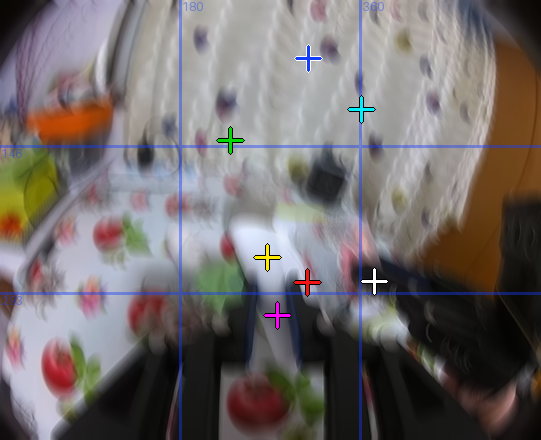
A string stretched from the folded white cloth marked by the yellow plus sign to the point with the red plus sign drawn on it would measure 3.1 centimeters.
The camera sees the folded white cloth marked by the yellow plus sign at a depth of 13.1 centimeters.
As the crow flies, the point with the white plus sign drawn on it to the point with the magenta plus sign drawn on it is 6.8 centimeters.
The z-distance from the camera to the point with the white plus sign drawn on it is 12.4 centimeters.
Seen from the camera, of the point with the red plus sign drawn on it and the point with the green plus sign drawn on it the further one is the point with the green plus sign drawn on it.
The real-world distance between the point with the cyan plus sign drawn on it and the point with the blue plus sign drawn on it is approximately 24.3 centimeters.
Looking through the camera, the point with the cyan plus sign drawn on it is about 55.9 centimeters away.
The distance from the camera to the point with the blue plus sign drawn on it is 46.0 centimeters.
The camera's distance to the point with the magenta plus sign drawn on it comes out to 11.2 centimeters.
